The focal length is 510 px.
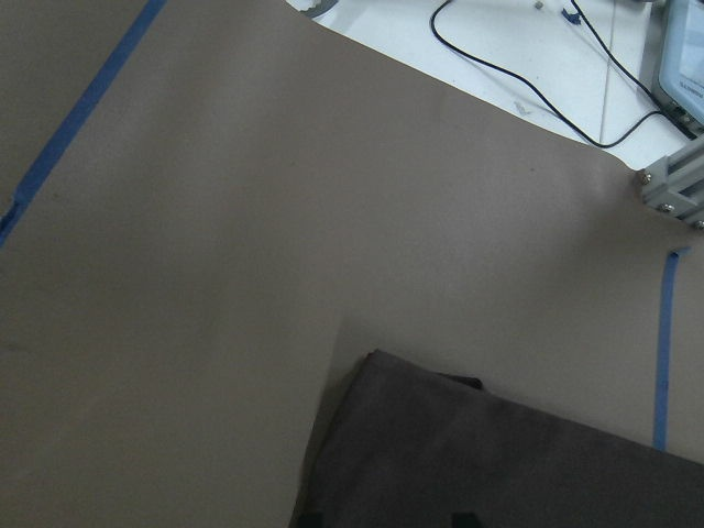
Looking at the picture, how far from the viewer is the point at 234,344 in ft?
0.885

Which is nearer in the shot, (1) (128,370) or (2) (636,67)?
(1) (128,370)

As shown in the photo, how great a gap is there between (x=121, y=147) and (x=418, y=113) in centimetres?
19.4

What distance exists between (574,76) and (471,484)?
1.599 ft

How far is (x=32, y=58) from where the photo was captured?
0.292 m

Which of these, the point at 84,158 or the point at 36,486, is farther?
the point at 84,158

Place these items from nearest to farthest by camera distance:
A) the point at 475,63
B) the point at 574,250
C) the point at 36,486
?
the point at 36,486 → the point at 574,250 → the point at 475,63

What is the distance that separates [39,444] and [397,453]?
0.172 meters

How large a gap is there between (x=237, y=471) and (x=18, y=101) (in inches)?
9.15

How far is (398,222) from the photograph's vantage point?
1.062 ft

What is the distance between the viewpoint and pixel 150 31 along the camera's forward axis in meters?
0.320

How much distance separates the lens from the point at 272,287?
0.286 metres

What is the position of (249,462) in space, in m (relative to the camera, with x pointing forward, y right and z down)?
(0.253, -0.051, 0.097)

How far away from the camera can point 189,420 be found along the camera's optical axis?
252 millimetres

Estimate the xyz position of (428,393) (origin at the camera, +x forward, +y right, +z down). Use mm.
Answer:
(289, 43, 71)

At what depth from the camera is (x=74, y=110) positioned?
289 millimetres

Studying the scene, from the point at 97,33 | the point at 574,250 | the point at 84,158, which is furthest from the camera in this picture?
the point at 574,250

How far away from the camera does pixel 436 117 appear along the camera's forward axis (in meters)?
0.361

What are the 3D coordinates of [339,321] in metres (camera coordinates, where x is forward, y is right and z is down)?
(0.290, -0.007, 0.031)

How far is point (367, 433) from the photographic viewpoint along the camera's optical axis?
0.272 metres

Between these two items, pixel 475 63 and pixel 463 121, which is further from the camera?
pixel 475 63

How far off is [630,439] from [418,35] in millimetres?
422

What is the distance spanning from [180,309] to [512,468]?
20.3 centimetres
